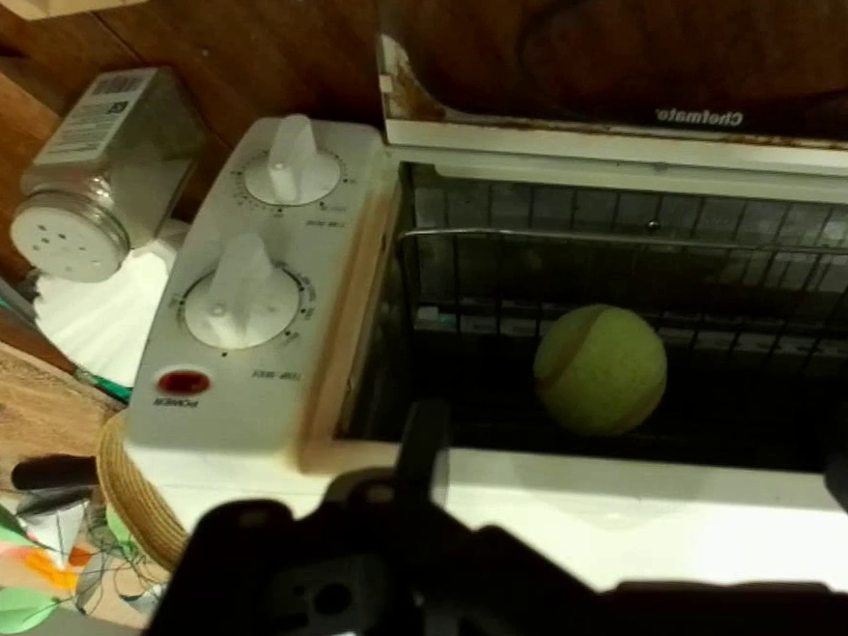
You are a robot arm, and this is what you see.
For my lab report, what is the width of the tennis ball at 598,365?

Roughly 62 mm

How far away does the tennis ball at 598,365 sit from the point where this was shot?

Roughly 321 mm

